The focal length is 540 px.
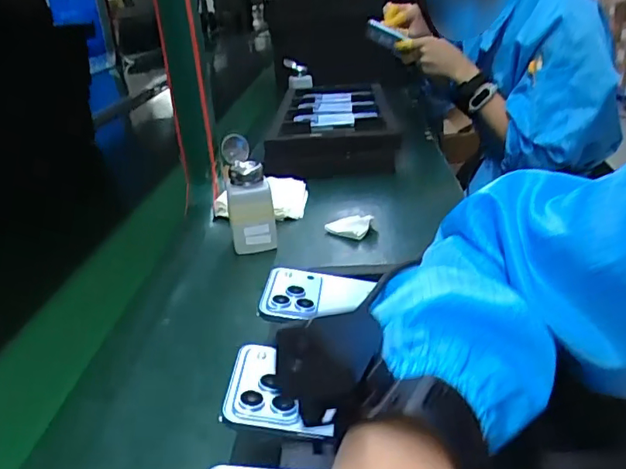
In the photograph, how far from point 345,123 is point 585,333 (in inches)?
28.87

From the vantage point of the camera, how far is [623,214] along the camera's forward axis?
27.5cm

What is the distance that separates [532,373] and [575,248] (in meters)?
0.074

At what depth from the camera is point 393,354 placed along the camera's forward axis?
255 mm

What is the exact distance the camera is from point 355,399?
21.4 centimetres

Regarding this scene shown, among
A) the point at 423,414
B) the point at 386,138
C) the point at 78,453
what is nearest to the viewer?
the point at 423,414

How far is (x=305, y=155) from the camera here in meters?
0.845

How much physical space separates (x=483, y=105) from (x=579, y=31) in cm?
18.6

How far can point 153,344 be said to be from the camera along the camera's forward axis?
1.592 feet

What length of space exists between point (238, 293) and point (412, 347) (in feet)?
1.101

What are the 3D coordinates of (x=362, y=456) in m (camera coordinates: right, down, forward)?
(0.018, 0.083, 0.203)

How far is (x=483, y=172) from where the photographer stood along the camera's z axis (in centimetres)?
103.5

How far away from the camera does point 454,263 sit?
0.312 meters

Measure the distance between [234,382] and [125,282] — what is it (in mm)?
268

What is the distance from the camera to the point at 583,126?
836 mm

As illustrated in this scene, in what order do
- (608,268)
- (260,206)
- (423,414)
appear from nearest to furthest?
(423,414) < (608,268) < (260,206)

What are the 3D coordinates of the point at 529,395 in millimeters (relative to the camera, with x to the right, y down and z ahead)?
(102, 76, 253)

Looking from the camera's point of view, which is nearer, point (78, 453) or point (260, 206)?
point (78, 453)

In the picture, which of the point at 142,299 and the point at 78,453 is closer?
the point at 78,453

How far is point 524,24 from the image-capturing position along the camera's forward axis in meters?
0.837

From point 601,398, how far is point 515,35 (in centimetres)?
68.5

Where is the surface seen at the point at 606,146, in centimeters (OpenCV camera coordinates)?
(50.6, -15.2, 93.2)

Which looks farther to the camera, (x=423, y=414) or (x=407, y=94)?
(x=407, y=94)
